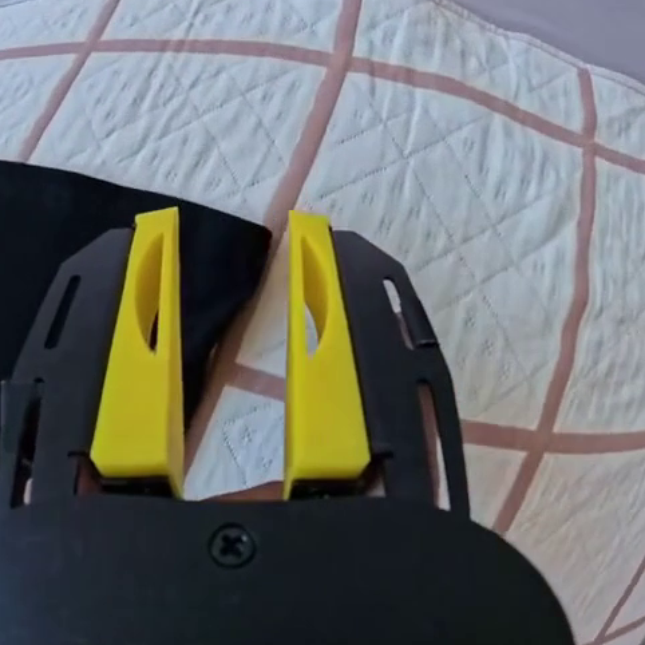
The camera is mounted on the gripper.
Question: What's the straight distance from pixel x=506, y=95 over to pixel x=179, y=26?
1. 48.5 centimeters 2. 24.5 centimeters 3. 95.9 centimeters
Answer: 2

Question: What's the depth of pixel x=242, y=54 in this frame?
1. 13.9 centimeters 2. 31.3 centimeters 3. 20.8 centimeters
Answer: 3

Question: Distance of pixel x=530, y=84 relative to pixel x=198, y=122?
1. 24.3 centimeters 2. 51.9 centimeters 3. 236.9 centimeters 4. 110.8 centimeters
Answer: 1

